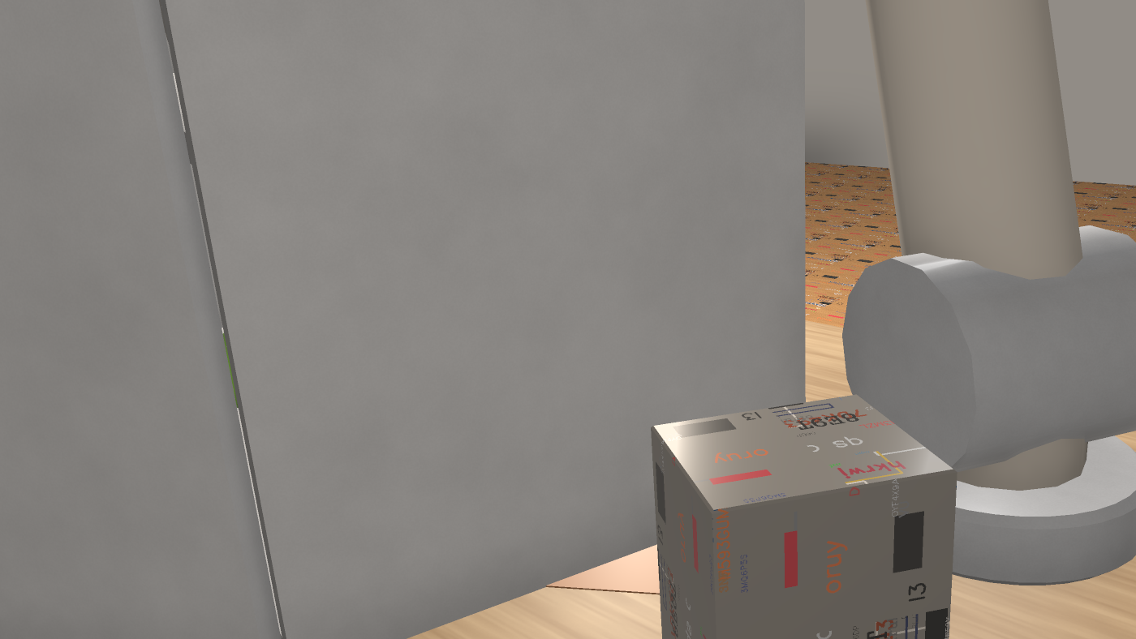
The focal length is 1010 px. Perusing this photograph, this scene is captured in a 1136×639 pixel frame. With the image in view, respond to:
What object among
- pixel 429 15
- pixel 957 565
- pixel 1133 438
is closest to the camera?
pixel 429 15

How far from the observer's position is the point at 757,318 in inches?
19.91

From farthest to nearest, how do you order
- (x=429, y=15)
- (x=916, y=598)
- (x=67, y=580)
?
(x=67, y=580)
(x=429, y=15)
(x=916, y=598)

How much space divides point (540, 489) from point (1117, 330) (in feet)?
0.870

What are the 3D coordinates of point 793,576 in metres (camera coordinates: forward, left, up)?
(0.298, -0.067, -0.076)

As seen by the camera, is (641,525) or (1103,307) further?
(641,525)

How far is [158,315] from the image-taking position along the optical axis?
0.374 meters

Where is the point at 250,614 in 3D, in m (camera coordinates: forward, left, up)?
(0.410, 0.129, -0.120)

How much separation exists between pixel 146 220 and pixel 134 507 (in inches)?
4.83

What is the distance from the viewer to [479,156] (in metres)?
0.413

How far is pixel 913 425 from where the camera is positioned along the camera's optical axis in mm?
471

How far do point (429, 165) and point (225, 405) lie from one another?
123mm

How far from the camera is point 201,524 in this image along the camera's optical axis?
15.78 inches

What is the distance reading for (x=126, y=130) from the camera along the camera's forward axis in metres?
0.352

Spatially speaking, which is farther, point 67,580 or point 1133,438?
point 1133,438

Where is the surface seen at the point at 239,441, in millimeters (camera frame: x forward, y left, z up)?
(398, 130, -48)

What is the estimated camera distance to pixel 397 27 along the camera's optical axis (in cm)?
38.4

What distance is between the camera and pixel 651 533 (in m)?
0.506

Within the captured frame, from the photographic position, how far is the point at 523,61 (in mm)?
412

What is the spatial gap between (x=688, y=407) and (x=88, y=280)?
0.274 m

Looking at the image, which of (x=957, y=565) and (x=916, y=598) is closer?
(x=916, y=598)

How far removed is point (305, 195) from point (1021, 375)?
305 mm

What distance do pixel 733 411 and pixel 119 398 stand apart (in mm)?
286
